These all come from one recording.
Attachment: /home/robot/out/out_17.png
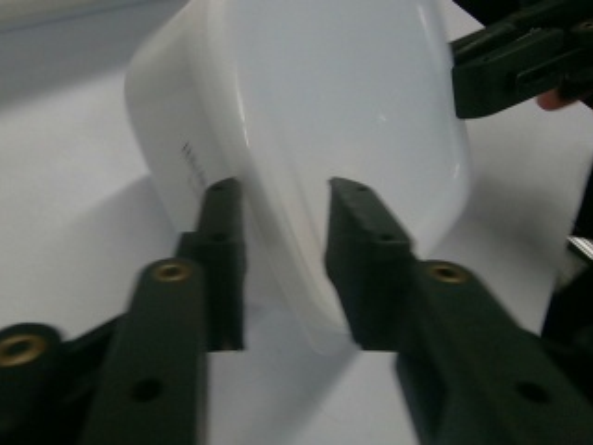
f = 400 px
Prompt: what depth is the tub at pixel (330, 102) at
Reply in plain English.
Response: Maybe 140 mm.

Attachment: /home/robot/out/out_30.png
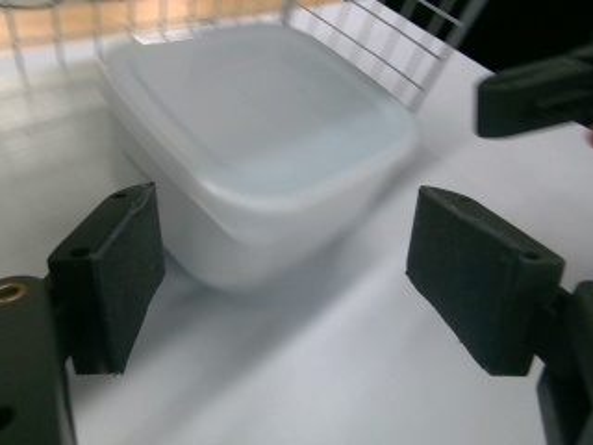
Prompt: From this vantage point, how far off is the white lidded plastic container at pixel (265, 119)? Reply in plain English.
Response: It's 166 mm away.

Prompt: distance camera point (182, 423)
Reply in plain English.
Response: About 153 mm from the camera.

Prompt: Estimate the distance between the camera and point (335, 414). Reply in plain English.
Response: Roughly 176 mm.

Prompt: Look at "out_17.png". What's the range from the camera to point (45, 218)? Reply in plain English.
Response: It's about 148 mm away.

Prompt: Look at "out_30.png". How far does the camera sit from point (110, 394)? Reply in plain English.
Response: 151 mm from the camera.

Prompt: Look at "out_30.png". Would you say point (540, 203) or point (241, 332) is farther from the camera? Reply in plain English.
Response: It would be point (540, 203).

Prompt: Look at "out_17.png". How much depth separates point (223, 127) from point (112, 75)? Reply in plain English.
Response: That's about 93 mm.

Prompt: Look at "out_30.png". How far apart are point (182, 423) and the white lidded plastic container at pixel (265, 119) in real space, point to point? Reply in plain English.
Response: Looks like 126 mm.

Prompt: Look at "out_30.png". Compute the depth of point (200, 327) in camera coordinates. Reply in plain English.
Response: About 181 mm.

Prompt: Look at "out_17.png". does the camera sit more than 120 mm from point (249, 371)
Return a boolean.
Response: True

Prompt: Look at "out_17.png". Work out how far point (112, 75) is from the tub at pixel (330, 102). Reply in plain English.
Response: Roughly 127 mm.

